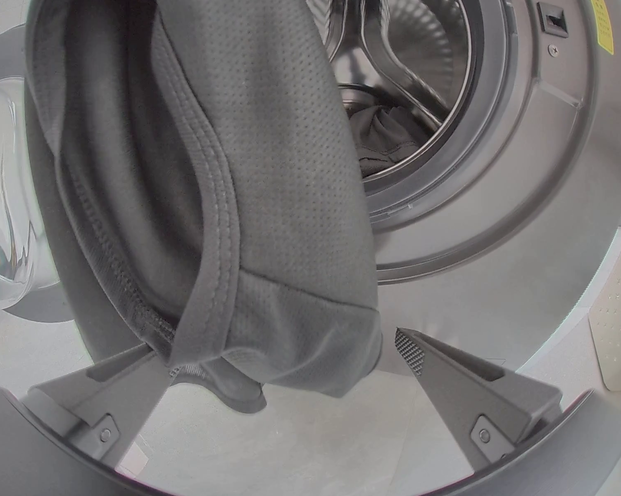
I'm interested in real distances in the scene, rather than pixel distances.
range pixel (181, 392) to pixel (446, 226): 0.536 m
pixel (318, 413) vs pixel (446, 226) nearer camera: Pixel (446, 226)
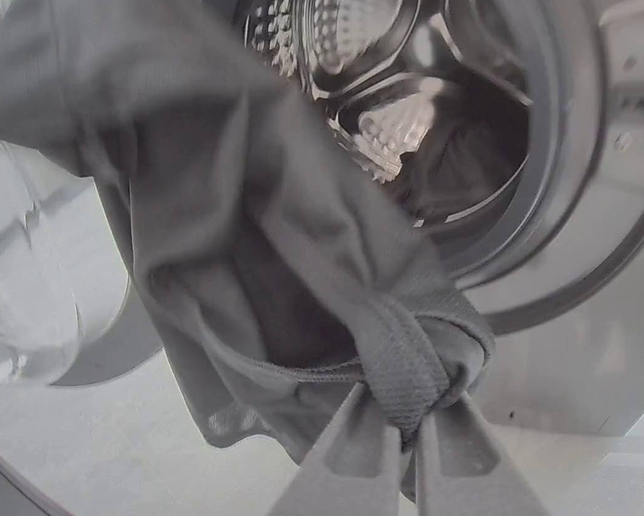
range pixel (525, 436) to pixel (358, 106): 0.596 m
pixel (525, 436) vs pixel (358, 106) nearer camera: Pixel (525, 436)
